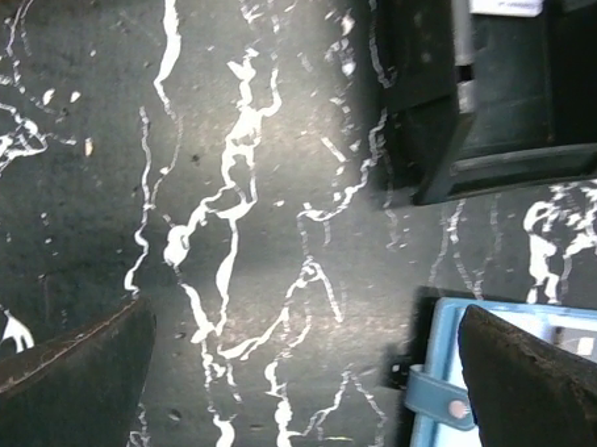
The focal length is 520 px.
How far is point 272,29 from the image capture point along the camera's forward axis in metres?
0.270

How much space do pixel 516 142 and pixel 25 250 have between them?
10.73 inches

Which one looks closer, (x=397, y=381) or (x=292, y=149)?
(x=292, y=149)

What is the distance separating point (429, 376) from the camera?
278 mm

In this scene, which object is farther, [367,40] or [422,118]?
[367,40]

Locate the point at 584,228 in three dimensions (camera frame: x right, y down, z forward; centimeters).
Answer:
(18.3, 0.3, 32.4)

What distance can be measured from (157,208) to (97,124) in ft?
0.160

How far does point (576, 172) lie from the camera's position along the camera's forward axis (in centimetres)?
27.4

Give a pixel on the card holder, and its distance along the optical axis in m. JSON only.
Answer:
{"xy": [435, 400], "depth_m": 0.269}

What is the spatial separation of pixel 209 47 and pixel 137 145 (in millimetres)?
61

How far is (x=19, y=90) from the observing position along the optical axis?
24.3 cm

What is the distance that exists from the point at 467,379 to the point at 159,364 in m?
0.178

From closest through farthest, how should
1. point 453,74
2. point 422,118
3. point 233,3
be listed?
point 453,74, point 422,118, point 233,3

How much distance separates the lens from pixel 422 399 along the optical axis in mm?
274

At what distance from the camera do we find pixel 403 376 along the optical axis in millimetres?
299

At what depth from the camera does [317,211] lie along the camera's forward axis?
281 millimetres

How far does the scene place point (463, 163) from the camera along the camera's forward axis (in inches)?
9.83

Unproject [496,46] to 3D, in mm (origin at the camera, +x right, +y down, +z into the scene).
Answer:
(114, -101, 297)
